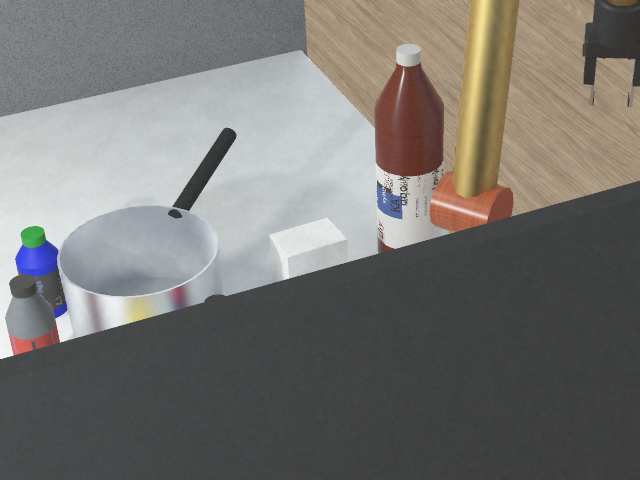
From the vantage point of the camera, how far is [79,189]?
1941 mm

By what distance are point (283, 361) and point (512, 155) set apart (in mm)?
2940

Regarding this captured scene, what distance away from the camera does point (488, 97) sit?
4.774ft

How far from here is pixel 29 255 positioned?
1.630 meters

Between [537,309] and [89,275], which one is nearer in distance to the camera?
[537,309]

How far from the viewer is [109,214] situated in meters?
1.670

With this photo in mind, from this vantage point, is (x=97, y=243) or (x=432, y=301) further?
(x=97, y=243)

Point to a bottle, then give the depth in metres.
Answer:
(407, 153), 1.616 metres

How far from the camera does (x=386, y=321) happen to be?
883mm

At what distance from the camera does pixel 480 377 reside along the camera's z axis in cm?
94.9

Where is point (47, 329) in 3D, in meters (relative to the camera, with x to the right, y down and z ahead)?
(-0.318, 0.104, 1.503)

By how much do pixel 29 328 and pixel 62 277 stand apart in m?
0.097

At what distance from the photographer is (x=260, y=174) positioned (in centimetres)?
195.3

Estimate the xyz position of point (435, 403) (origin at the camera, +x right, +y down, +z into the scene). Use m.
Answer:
(0.085, 0.120, 0.944)

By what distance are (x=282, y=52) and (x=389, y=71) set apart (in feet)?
6.389

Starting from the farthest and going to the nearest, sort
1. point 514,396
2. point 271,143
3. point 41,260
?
point 271,143 → point 41,260 → point 514,396

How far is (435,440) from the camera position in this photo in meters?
0.965

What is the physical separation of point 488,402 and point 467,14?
370.3cm
